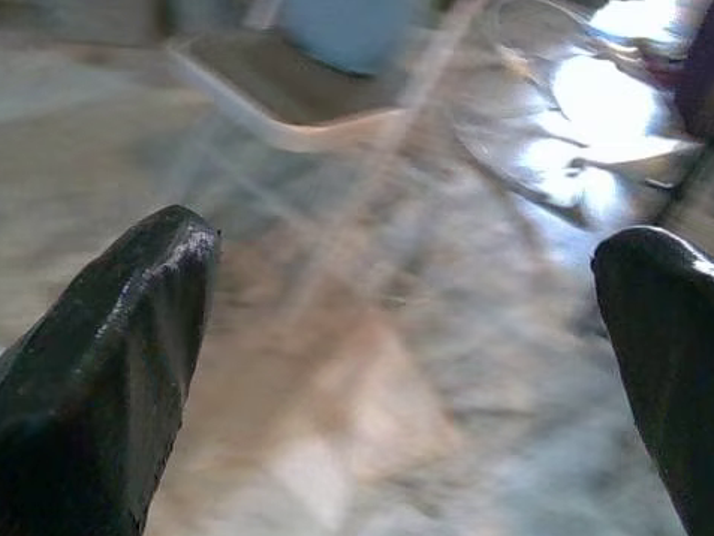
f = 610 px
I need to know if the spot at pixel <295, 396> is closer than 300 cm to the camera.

Yes.

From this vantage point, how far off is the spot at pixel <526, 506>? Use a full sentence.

The distance from the camera to the spot at pixel <526, 506> is 93 cm.

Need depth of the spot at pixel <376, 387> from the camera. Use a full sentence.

Seen from the camera, the spot at pixel <376, 387> lies at a depth of 105 cm.

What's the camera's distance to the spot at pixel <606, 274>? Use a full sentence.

The camera sees the spot at pixel <606, 274> at a depth of 10 cm.

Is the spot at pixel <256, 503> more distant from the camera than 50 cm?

Yes.

